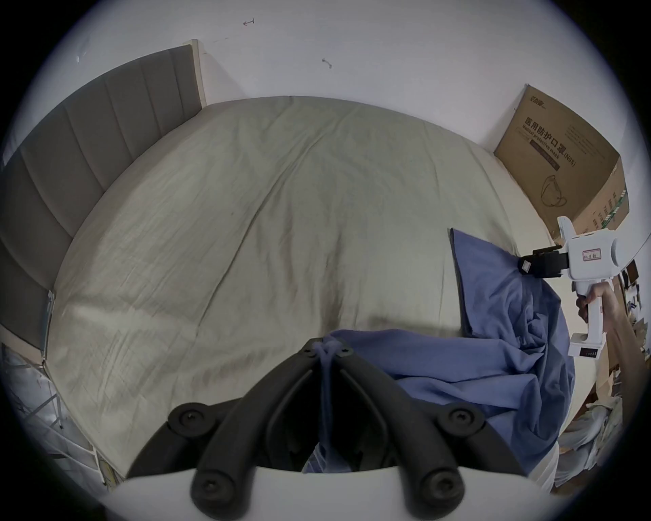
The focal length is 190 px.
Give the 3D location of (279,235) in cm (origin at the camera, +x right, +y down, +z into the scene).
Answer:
(-5.6, -3.2, 23.1)

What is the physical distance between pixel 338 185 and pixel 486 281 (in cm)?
27.6

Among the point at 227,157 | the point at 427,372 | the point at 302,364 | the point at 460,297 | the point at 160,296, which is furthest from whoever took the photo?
the point at 227,157

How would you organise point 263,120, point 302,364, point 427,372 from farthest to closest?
1. point 263,120
2. point 427,372
3. point 302,364

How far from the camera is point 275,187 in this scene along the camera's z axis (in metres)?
0.277

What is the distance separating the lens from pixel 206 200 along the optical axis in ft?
0.837

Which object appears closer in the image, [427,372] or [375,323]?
[427,372]

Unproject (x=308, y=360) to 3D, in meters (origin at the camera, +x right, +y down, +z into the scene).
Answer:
(-0.008, 0.047, 0.083)

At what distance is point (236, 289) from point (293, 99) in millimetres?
774

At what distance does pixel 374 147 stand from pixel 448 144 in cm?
37.4

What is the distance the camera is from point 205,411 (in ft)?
0.148

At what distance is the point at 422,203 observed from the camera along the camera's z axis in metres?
0.295

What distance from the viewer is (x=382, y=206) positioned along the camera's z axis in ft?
0.911

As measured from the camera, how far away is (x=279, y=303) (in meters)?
0.189

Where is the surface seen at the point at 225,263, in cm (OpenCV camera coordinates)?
(-11.6, 0.2, 20.5)

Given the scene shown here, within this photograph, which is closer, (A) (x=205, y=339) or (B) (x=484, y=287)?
(A) (x=205, y=339)

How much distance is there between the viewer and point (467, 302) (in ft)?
0.672

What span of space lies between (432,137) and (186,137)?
0.788 metres

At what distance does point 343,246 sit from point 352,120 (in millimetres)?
473

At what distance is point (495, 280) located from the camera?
0.727ft

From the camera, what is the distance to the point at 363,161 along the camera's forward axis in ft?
1.119

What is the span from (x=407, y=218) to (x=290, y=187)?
18.5cm

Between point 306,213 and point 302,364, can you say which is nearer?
point 302,364
